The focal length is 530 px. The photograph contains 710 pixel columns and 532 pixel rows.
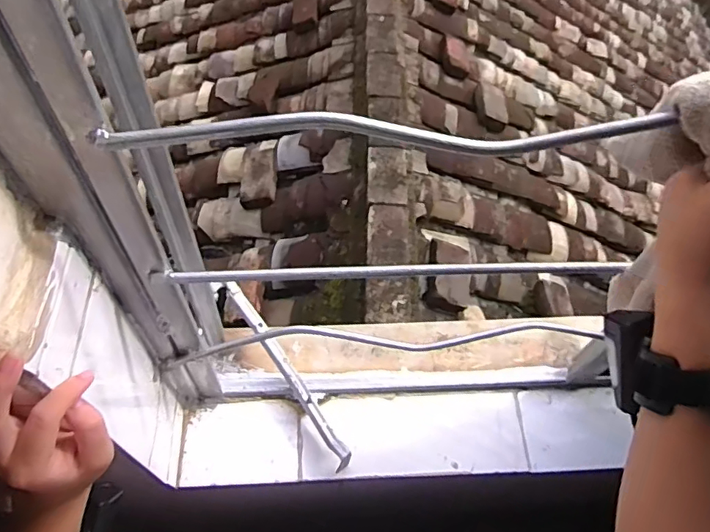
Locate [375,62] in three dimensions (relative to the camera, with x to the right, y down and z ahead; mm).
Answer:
(80, -804, 2095)

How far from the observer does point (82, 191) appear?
333mm

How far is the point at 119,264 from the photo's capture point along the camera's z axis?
405mm

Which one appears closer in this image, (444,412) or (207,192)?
(444,412)

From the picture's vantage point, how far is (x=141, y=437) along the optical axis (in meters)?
0.497

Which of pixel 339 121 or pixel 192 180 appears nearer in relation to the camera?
pixel 339 121

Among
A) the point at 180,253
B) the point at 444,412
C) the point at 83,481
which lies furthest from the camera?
the point at 444,412

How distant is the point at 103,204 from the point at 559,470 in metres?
0.593

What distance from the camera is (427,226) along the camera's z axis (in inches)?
75.01

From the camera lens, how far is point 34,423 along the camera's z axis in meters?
0.305

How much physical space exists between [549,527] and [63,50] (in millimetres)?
891

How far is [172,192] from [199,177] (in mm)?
1952

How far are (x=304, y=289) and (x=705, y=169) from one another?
148.3 cm

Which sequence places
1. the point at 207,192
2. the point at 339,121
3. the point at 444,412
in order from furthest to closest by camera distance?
the point at 207,192
the point at 444,412
the point at 339,121

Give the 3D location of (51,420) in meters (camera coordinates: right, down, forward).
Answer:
(-0.178, 0.091, 0.311)

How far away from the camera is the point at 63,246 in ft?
1.114

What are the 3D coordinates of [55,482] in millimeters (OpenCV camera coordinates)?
(-181, 131, 321)

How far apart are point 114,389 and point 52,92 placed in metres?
0.254

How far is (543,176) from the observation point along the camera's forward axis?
2455mm

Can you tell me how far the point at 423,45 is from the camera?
256.3cm

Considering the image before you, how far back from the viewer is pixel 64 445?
0.335 m

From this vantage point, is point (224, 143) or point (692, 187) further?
point (224, 143)

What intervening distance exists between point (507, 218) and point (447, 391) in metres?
1.498
